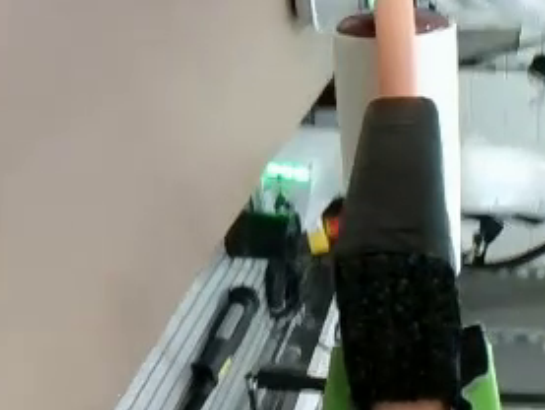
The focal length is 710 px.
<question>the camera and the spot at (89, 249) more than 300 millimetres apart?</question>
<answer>Yep.</answer>
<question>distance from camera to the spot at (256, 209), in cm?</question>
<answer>Around 110.3 centimetres.</answer>
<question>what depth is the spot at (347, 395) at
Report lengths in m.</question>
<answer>Around 0.122 metres.</answer>
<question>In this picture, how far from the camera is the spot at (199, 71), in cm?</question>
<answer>Around 59.6 centimetres.</answer>
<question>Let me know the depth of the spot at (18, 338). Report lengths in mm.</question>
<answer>Around 377 millimetres.</answer>
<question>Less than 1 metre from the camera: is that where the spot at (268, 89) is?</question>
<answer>Yep.</answer>
